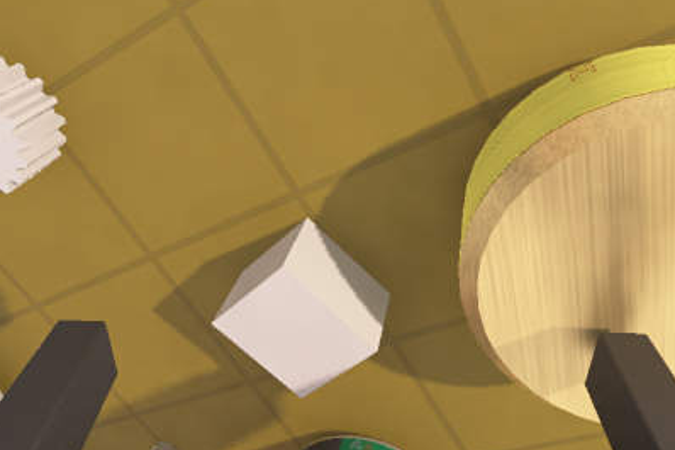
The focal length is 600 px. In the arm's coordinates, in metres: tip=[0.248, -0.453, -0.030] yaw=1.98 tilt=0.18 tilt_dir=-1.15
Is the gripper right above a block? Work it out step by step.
Block: at (306, 309)
Spot straight below the gripper: (387, 226)
Offset right in the picture ~ -0.017 m
Offset up in the picture ~ -0.013 m
Picture right, in the arm's axes = (cos(yaw), sin(yaw)) = (cos(1.98), sin(1.98)) = (-0.398, 0.917)
Picture up, in the arm's axes = (-sin(yaw), cos(yaw)) = (-0.917, -0.398)
Move = offset right * picture right + offset up * picture up = -0.017 * (-0.398, 0.917) + (-0.013) * (-0.917, -0.398) = (0.019, -0.010) m
Goal = tip + move = (0.248, -0.453) + (0.019, -0.010) = (0.267, -0.463) m
Distance to move = sqrt(0.019**2 + (-0.010)**2) = 0.021 m
Lined up (within 0.02 m)? 0.021 >= 0.02, so no
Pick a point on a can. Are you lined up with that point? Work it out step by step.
Can: at (638, 228)
Spot straight below the gripper: (387, 226)
Offset right in the picture ~ 0.053 m
Offset up in the picture ~ 0.028 m
Picture right, in the arm's axes = (cos(yaw), sin(yaw)) = (cos(1.98), sin(1.98)) = (-0.398, 0.917)
Picture up, in the arm's axes = (-sin(yaw), cos(yaw)) = (-0.917, -0.398)
Move = offset right * picture right + offset up * picture up = 0.053 * (-0.398, 0.917) + 0.028 * (-0.917, -0.398) = (-0.047, 0.037) m
Goal = tip + move = (0.248, -0.453) + (-0.047, 0.037) = (0.201, -0.416) m
Distance to move = sqrt((-0.047)**2 + 0.037**2) = 0.060 m
Lined up (within 0.02 m)? 0.060 >= 0.02, so no
